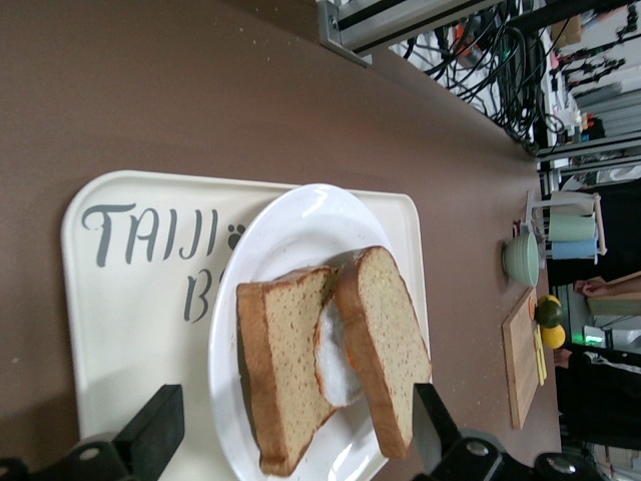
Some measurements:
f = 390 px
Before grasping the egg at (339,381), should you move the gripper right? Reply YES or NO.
YES.
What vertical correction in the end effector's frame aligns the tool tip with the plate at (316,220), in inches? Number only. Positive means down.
-2.7
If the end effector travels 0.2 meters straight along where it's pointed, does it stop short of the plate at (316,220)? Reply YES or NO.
NO.
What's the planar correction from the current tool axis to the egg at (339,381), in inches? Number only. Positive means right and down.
[0.8, 1.9]
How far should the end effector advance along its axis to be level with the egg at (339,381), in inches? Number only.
4.7
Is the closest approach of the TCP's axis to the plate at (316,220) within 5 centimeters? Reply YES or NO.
NO.
